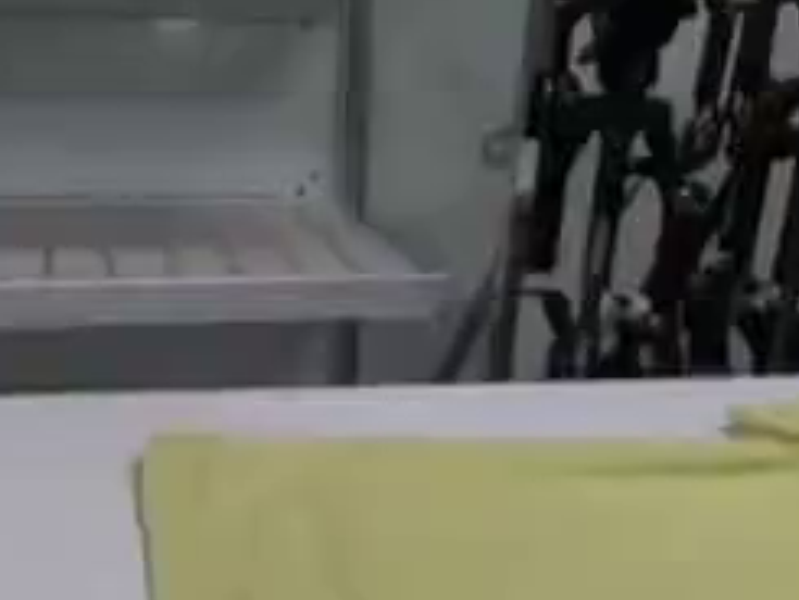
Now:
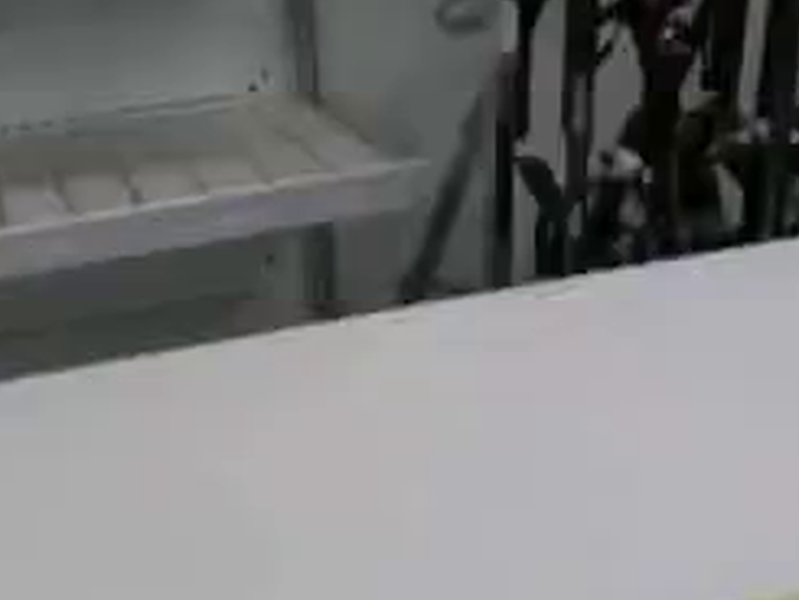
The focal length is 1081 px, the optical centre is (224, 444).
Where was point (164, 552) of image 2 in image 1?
[120, 545]
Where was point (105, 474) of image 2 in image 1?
[86, 480]
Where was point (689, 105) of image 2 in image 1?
[707, 263]
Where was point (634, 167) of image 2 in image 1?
[644, 312]
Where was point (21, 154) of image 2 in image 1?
[79, 220]
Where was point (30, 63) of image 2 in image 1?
[102, 140]
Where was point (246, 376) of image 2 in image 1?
[225, 422]
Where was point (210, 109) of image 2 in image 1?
[260, 204]
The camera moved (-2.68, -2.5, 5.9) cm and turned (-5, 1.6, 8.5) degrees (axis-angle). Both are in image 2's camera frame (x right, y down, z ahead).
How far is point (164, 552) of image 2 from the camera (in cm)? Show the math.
Match in image 1: (120, 545)
Lens distortion: small
Corrected for the turn = (120, 545) rotated by (5, -1.6, -8.5) degrees = (99, 467)
Disparity in y = 467 - 552 = -85 px
Pixels from centre = 467 - 444 = 23 px
Depth = (focal length * move down - pixels from centre * move ahead) / disparity = (1081 * (-2.5) - 23 * 5.9) / (-85) = (-2702.5 - 135.7) / (-85) = -2838.2 / (-85) = 33.4 cm
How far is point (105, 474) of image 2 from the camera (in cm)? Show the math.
Match in image 1: (86, 480)
Lens distortion: small
Corrected for the turn = (86, 480) rotated by (5, -1.6, -8.5) degrees = (55, 408)
Disparity in y = 408 - 474 = -66 px
Pixels from centre = 408 - 444 = -36 px
Depth = (focal length * move down - pixels from centre * move ahead) / disparity = (1081 * (-2.5) - (-36) * 5.9) / (-66) = (-2702.5 - (-212.4)) / (-66) = -2490.1 / (-66) = 37.7 cm
